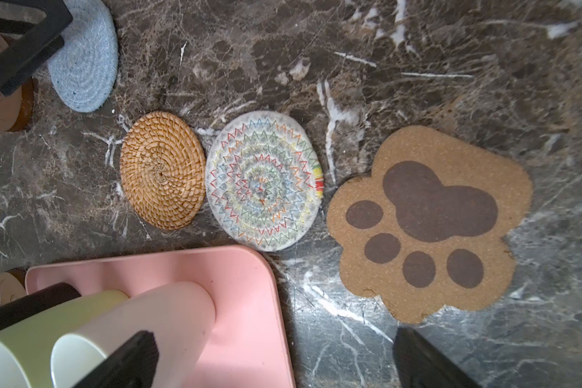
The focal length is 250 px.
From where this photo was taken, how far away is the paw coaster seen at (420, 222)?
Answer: 6.6 in
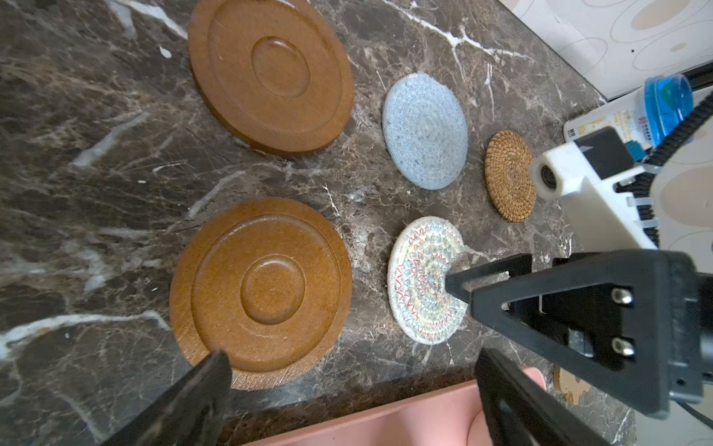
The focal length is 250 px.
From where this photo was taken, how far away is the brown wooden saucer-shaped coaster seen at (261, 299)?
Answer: 6.2 in
